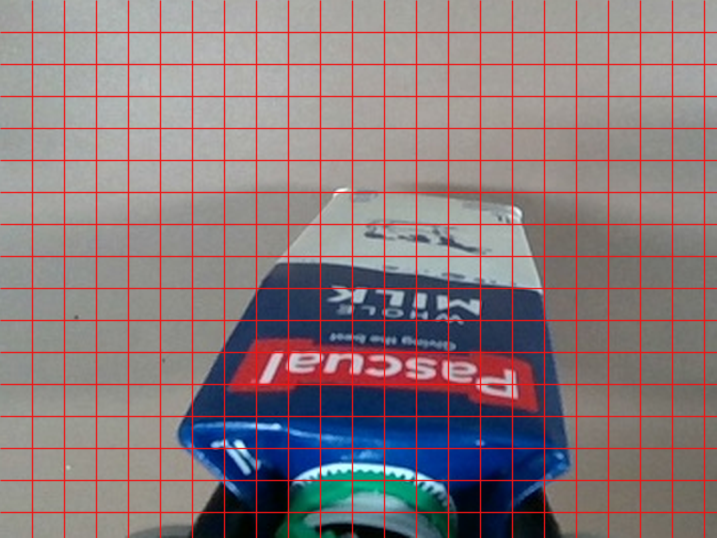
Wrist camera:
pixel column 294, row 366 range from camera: 15.6 cm
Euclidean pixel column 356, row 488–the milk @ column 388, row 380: 2.5 cm
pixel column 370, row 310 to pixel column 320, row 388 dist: 4.1 cm
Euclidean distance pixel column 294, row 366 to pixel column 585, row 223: 25.9 cm
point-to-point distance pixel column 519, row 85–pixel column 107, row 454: 28.5 cm
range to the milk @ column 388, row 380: 15.2 cm
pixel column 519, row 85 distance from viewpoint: 36.7 cm
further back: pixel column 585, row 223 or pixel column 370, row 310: Pixel column 585, row 223
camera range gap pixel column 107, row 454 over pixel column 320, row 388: 27.9 cm
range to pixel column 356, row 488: 13.3 cm
